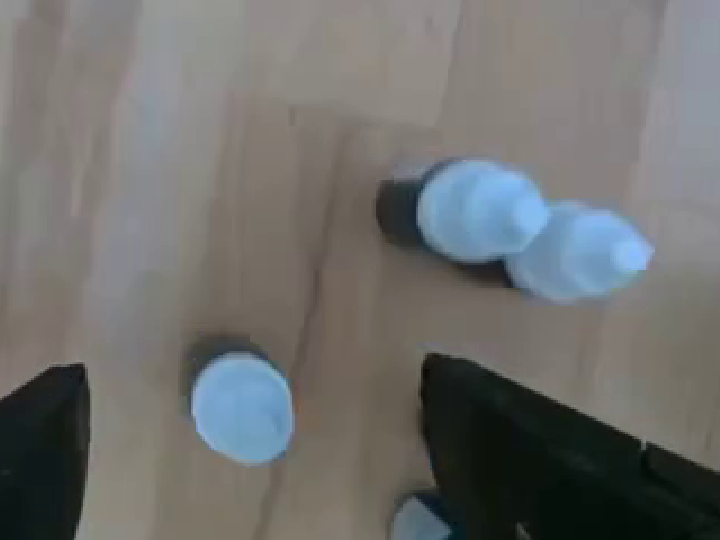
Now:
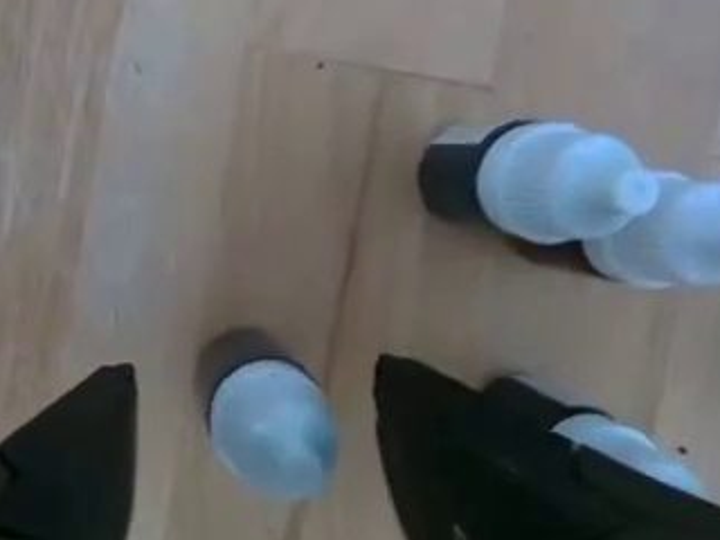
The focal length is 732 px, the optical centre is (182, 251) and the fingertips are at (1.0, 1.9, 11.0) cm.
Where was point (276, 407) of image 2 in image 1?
[249, 394]
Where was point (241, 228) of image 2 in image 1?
[224, 247]
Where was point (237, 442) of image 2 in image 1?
[214, 421]
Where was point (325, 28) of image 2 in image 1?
[296, 84]
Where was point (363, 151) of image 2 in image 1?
[328, 183]
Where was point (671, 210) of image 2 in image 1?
[567, 233]
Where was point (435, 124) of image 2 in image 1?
[389, 163]
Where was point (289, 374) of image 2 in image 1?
[258, 365]
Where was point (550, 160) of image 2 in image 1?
[468, 190]
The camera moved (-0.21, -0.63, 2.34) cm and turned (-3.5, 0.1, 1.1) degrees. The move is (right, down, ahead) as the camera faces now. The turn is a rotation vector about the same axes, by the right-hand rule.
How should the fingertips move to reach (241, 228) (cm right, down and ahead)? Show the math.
Same point in image 1: (224, 247)
Lens distortion: small
Corrected for the turn = (224, 247) rotated by (3.5, -0.1, -1.1) degrees = (222, 201)
Parallax in y = 201 − 228 = -27 px
Pixels from centre = 201 − 251 = -50 px
Depth = (focal length × move down − pixels from centre × move ahead) ÷ parallax = (732 × (-0.63) − (-50) × 2.34) ÷ (-27) = (-461.16 − (-117)) ÷ (-27) = -344.16 ÷ (-27) = 12.7 cm
Right of the camera = (x − centre x) × depth ÷ focal length = (241 − 182) × 12.7 ÷ 732 = 1.0 cm
Down from the camera = (y − centre y) × depth ÷ focal length = (228 − 251) × 12.7 ÷ 732 = -0.4 cm
From the fingertips = (right, down, depth) − fingertips = (1.0, -0.4, 12.7) − (1.0, 1.9, 11.0) = (0.0, -2.3, 1.7) cm
Would closing now pinch that exact spot? no
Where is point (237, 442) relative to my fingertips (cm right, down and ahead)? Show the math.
Same point in image 1: (214, 421)
Lens distortion: small
Corrected for the turn = (214, 421) rotated by (3.5, -0.1, -1.1) degrees = (215, 374)
Parallax in y = 374 − 442 = -68 px
Pixels from centre = 374 − 251 = 123 px
Depth = (focal length × move down − pixels from centre × move ahead) ÷ parallax = (732 × (-0.63) − 123 × 2.34) ÷ (-68) = (-461.16 − 287.82) ÷ (-68) = -748.98 ÷ (-68) = 11.0 cm
Right of the camera = (x − centre x) × depth ÷ focal length = (237 − 182) × 11.0 ÷ 732 = 0.8 cm
Down from the camera = (y − centre y) × depth ÷ focal length = (442 − 251) × 11.0 ÷ 732 = 2.9 cm
From the fingertips = (right, down, depth) − fingertips = (0.8, 2.9, 11.0) − (1.0, 1.9, 11.0) = (-0.2, 1.0, 0.0) cm
Would closing now pinch that exact spot? yes
